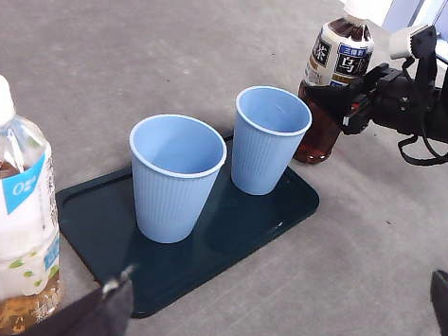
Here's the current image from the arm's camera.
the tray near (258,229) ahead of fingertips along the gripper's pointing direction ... 33 cm
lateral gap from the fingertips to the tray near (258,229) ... 3 cm to the left
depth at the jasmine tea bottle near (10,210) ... 25 cm
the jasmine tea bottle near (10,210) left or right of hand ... Left
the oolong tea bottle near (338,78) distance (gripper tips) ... 42 cm
